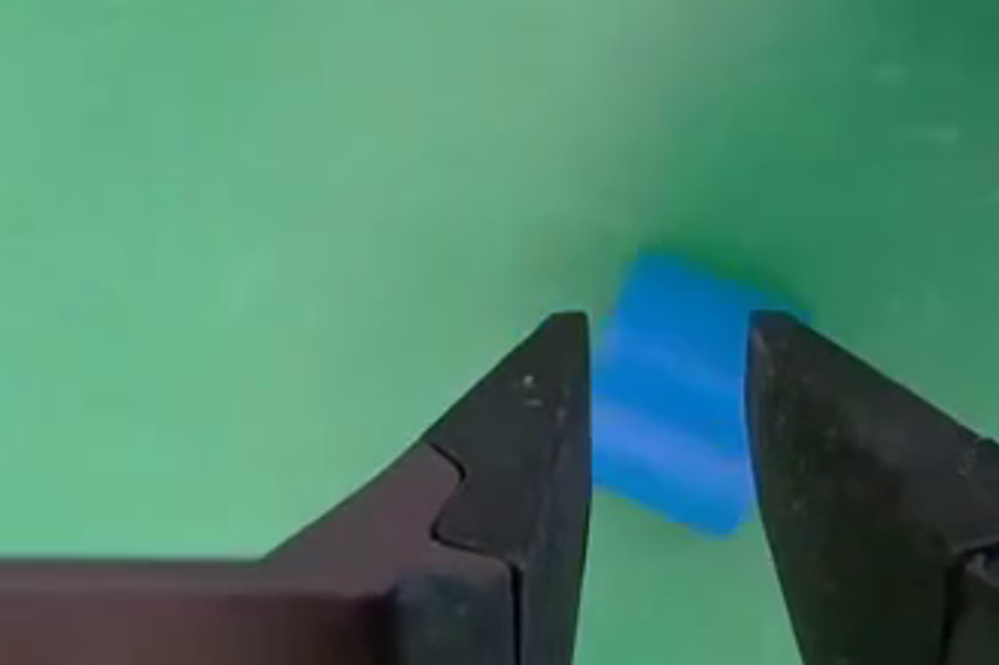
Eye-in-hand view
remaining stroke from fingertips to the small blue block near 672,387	0.023 m.
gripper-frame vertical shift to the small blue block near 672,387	0.015 m down.
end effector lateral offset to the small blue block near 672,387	0.003 m to the right.
